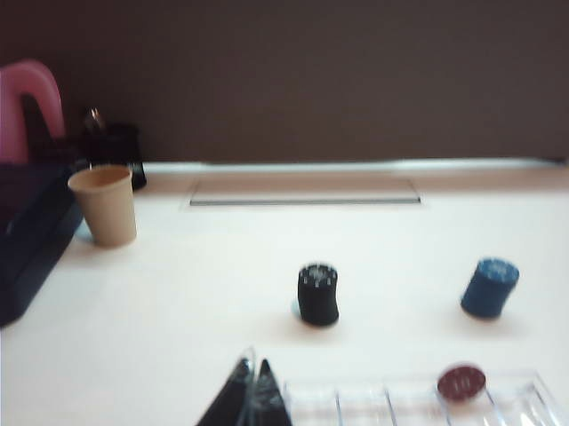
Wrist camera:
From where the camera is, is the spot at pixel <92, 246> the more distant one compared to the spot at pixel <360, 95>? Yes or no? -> no
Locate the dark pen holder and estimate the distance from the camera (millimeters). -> <116, 146>, 647 mm
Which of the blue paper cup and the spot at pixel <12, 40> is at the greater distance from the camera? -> This photo doesn't show any blue paper cup.
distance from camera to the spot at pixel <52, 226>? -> about 499 mm
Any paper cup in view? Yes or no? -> yes
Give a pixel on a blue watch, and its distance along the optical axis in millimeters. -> No blue watch in view, so I can't say.
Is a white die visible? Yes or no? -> no
